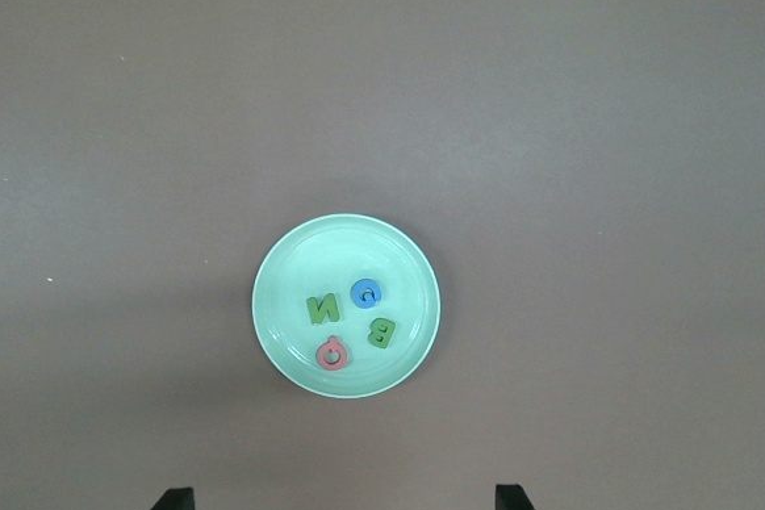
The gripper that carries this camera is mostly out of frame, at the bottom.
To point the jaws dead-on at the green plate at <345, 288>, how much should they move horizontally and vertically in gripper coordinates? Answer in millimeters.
left by 22 millimeters; up by 37 millimeters
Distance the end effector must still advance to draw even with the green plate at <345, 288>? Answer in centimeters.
39.4 centimeters
